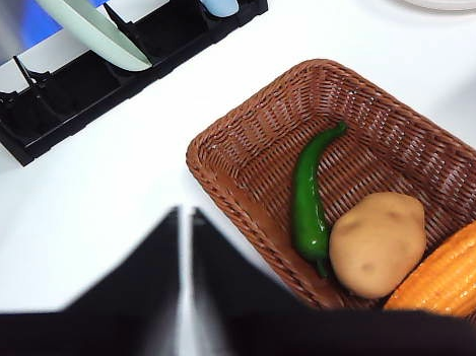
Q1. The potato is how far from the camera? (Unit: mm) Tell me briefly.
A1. Its depth is about 351 millimeters.

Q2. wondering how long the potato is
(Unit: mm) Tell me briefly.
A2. It comes to about 90 millimeters.

